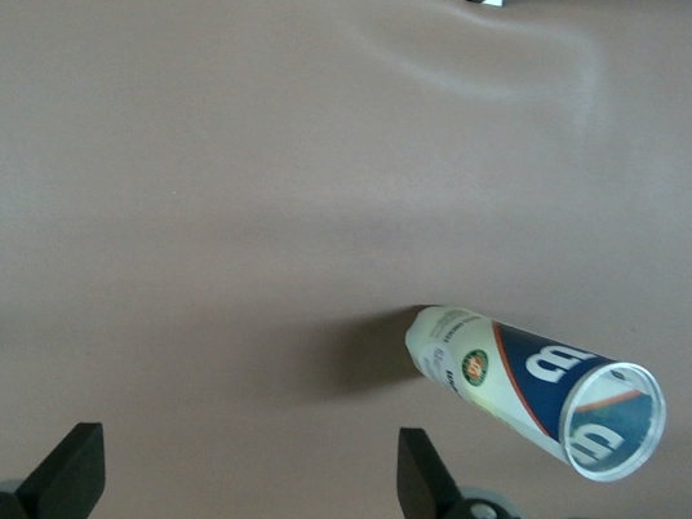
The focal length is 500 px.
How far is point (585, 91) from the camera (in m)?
0.517
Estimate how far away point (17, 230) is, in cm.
40.2
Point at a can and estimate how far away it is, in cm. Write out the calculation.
Pixel: (466, 350)
Edges: (411, 356), (660, 436)
Apparent span = √((660 - 411)² + (436 - 356)²) = 262 px
True span ≈ 19.9 cm
Distance from the camera = focal length × true span / apparent span = 500 × 19.9 / 262 = 38.0 cm
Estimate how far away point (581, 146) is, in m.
0.524
